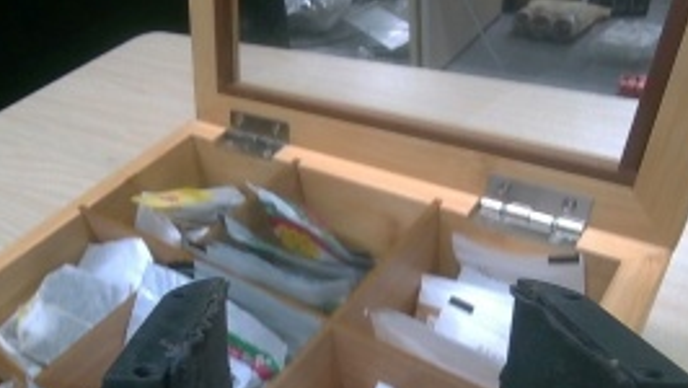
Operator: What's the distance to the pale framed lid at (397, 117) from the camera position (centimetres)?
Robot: Roughly 23.1 centimetres.
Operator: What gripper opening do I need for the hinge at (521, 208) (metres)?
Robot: Probably around 0.018 metres.
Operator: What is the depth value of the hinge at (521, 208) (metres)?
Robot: Close to 0.204 metres.
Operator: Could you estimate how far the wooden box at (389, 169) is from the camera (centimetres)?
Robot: That's 23.3 centimetres.
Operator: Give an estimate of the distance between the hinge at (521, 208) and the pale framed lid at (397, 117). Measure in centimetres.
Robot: roughly 6.4 centimetres
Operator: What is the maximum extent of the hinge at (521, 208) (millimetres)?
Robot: around 37 millimetres
